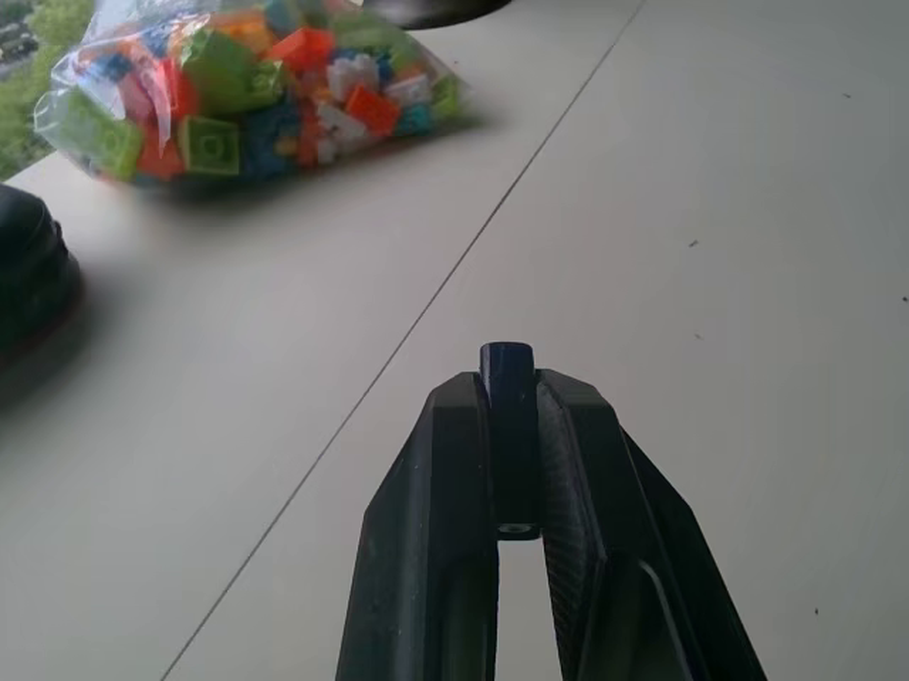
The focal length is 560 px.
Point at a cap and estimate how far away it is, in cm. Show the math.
Location: (507, 366)
Edges: (506, 341), (515, 538)
Size in pixels = √((515 - 506)² + (538 - 341)²) = 197 px
Actual size ≈ 3.2 cm
Distance = focal length × actual size / size in pixels = 560 × 3.2 / 197 = 9.1 cm
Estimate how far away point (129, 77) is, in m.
0.28
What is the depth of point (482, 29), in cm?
45.1
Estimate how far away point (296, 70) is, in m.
0.31
